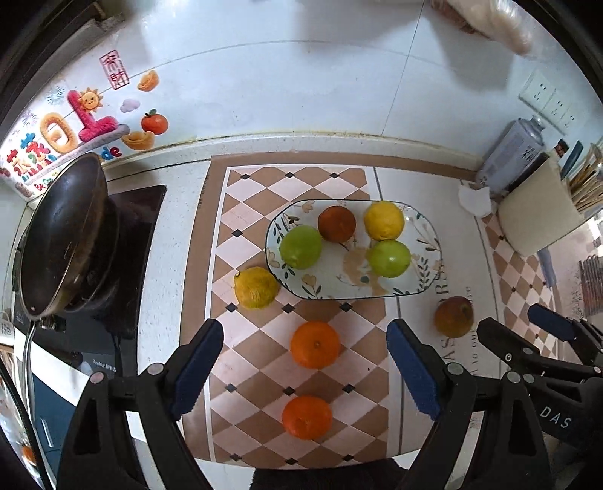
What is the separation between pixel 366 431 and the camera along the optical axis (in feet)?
0.857

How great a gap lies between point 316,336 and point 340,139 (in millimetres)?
356

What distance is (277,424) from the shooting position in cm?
26.5

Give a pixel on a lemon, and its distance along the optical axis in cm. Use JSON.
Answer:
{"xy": [383, 221], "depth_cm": 31.2}

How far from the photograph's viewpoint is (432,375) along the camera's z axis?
68 mm

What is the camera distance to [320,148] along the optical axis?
42.8 centimetres

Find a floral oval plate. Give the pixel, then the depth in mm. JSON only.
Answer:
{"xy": [426, 279], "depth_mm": 324}

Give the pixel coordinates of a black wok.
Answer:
(60, 234)

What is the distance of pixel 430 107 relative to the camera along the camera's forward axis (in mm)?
316

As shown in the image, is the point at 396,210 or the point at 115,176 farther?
the point at 115,176

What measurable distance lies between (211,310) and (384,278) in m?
0.268

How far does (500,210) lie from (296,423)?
598mm

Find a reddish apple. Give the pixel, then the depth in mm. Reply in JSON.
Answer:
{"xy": [453, 316], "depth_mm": 277}

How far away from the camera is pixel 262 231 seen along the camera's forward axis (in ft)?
1.220

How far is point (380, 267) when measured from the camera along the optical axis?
304 millimetres

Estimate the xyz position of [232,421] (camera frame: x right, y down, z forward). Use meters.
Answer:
(-0.104, 0.240, 0.263)

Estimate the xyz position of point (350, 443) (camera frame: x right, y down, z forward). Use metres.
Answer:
(0.069, 0.276, 0.254)

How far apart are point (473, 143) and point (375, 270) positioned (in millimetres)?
409

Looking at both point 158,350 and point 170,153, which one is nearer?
point 158,350

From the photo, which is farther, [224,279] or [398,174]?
[398,174]

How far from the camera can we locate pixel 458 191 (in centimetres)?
42.2
